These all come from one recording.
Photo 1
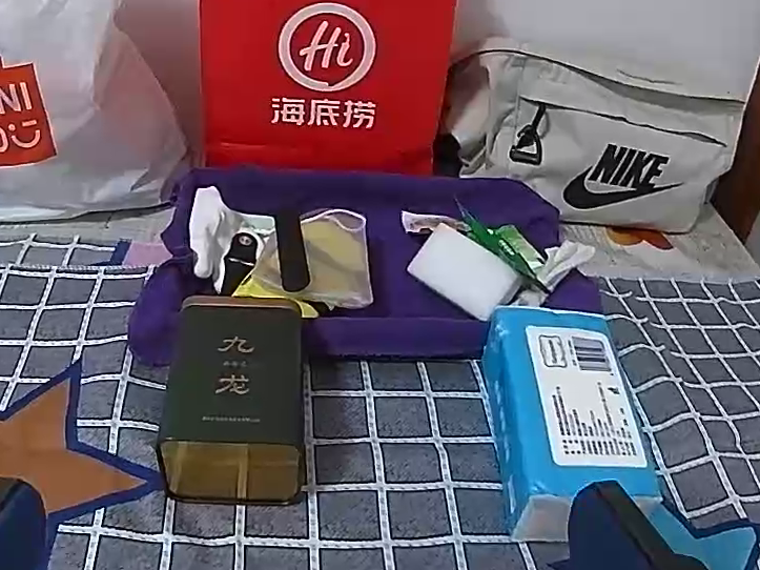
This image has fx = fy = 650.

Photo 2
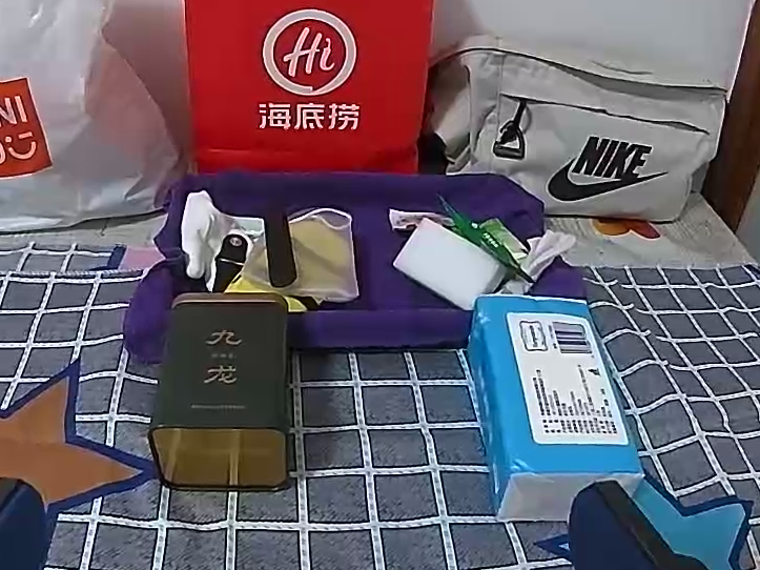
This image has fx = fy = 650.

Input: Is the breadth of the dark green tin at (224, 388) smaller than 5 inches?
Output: yes
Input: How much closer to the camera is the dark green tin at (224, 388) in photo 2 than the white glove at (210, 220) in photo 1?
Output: 5.5 inches
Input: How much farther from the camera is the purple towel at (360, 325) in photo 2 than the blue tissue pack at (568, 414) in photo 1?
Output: 4.0 inches
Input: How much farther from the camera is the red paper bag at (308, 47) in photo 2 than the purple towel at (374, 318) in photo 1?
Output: 4.1 inches
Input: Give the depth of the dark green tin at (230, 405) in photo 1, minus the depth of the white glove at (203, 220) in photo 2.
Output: -7.1 inches
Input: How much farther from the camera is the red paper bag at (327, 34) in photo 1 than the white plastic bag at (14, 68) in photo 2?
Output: 2.8 inches
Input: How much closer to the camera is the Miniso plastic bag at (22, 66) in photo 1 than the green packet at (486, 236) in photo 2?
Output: 4.4 inches
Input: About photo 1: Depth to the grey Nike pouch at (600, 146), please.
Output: 23.0 inches
